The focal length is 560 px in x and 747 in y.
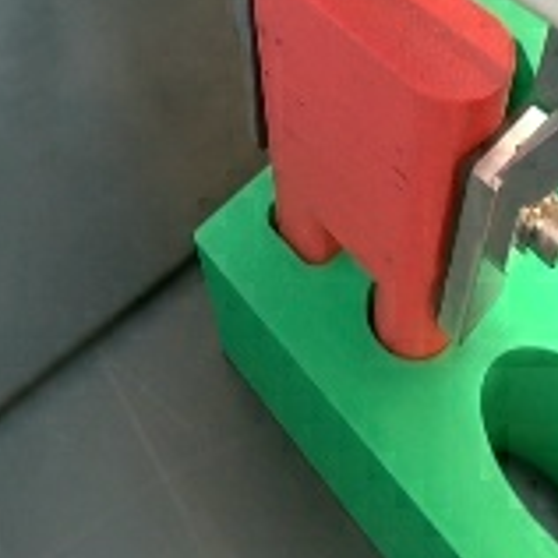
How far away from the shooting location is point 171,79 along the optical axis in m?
0.227

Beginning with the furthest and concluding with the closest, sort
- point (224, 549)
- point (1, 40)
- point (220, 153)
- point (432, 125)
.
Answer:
point (220, 153), point (1, 40), point (224, 549), point (432, 125)

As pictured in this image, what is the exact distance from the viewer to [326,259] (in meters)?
0.170

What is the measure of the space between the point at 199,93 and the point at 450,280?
0.459ft

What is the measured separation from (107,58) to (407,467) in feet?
0.525

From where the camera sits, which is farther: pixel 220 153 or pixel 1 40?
pixel 220 153

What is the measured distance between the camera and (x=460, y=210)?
11.9 centimetres

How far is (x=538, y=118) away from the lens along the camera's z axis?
0.331 feet

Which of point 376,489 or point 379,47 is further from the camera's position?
point 376,489

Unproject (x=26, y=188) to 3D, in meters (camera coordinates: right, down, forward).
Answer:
(-0.090, -0.024, 0.209)

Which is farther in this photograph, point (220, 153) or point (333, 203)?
point (220, 153)

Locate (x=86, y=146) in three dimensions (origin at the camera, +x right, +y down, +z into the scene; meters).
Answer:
(-0.071, -0.037, 0.216)

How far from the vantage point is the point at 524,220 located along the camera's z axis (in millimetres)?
108

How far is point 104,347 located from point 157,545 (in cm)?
6.7

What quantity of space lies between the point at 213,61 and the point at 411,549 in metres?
0.162

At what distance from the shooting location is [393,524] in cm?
14.8

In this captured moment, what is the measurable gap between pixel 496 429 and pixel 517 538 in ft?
0.174

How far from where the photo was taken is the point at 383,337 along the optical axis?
0.509ft

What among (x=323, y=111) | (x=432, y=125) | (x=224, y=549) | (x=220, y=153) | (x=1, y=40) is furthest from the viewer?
(x=220, y=153)

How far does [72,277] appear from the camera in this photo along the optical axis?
0.707ft

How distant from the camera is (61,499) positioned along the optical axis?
0.637 ft

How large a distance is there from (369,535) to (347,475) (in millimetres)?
21

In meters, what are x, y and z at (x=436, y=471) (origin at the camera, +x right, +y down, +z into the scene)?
(0.039, 0.036, 0.134)
